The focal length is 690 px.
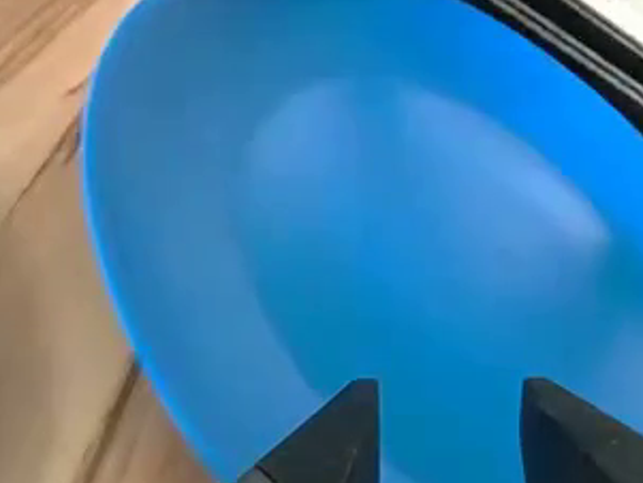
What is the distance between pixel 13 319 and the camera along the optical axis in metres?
0.143

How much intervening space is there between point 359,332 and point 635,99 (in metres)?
0.226

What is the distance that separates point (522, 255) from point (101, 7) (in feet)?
0.498

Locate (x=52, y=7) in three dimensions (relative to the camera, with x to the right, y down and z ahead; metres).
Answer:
(-0.073, -0.064, 0.204)

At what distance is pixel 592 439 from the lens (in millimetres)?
78

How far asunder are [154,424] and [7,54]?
0.343 ft

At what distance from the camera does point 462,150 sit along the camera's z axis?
0.249 m

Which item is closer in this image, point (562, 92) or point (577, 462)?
point (577, 462)

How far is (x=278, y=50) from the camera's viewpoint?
215mm

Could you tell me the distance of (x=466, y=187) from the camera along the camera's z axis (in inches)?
9.48

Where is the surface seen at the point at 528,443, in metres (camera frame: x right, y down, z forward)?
(0.030, 0.029, 0.096)

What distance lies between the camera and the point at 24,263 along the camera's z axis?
15.1 cm

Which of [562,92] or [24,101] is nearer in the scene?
[24,101]

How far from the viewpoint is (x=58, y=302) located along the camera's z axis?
0.488 feet

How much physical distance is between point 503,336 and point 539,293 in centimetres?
2.9

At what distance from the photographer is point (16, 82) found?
0.181 meters

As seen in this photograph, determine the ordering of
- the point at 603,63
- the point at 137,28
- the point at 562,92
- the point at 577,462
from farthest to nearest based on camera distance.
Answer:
1. the point at 603,63
2. the point at 562,92
3. the point at 137,28
4. the point at 577,462

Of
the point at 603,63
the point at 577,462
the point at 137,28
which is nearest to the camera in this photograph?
the point at 577,462

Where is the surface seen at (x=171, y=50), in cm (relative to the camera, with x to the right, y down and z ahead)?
(-3.6, -4.7, 18.0)

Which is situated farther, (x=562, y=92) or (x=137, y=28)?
(x=562, y=92)

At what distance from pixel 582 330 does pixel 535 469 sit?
0.462 feet

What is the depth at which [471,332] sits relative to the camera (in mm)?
202

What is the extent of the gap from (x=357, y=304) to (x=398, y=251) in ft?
0.090
